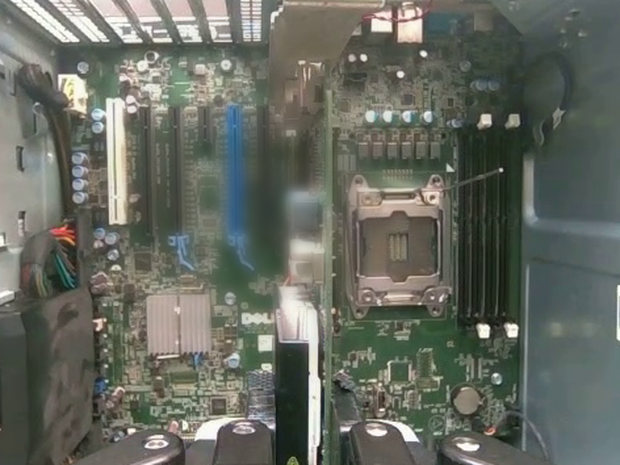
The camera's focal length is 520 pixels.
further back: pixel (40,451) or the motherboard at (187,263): the motherboard at (187,263)
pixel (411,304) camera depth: 37.8 cm
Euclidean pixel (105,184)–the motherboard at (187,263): 8.1 cm
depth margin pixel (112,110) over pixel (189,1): 6.3 cm
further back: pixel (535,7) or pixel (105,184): pixel (105,184)
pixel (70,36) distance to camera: 32.4 cm
